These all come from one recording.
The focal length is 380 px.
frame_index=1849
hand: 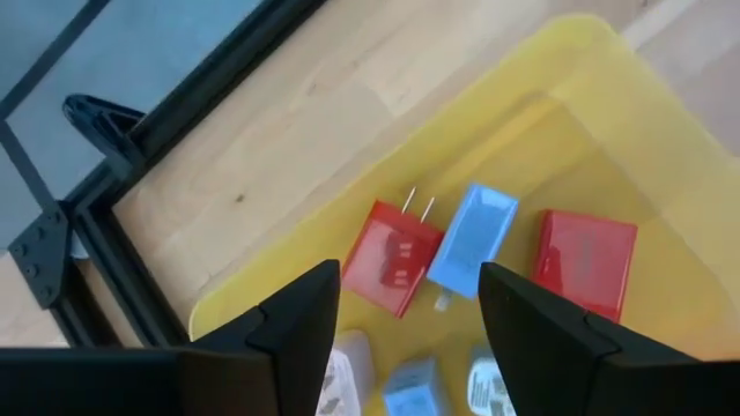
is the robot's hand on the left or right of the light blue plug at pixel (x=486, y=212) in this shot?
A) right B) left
B
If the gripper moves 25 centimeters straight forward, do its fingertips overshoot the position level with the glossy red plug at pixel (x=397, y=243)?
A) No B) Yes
B
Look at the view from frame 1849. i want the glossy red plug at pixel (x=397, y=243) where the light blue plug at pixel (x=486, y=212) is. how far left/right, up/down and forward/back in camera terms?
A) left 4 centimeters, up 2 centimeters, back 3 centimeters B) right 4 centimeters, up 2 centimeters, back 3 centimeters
B
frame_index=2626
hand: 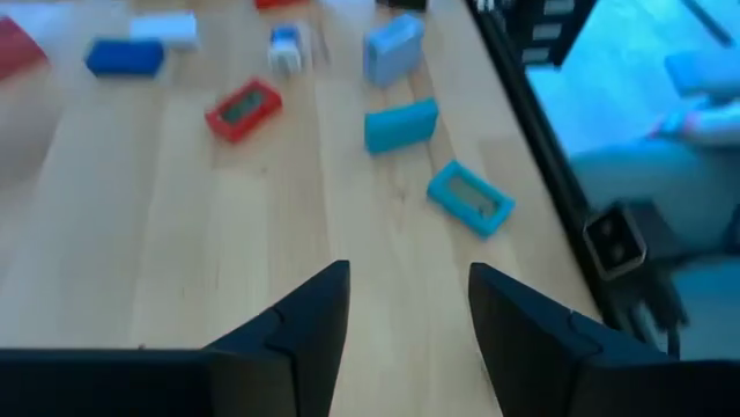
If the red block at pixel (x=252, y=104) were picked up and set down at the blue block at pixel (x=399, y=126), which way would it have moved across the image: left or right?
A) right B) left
A
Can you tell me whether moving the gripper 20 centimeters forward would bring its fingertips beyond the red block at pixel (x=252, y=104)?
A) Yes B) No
B
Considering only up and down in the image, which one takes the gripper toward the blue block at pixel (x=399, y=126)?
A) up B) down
A
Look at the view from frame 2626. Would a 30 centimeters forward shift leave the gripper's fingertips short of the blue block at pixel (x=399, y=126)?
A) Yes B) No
B
